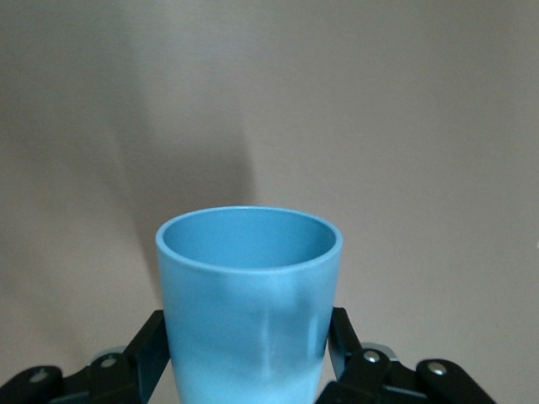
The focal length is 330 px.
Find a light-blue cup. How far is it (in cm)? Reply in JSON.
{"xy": [249, 273], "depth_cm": 10.7}
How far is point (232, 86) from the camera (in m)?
0.21
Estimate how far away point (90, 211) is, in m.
0.20
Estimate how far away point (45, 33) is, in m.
0.18
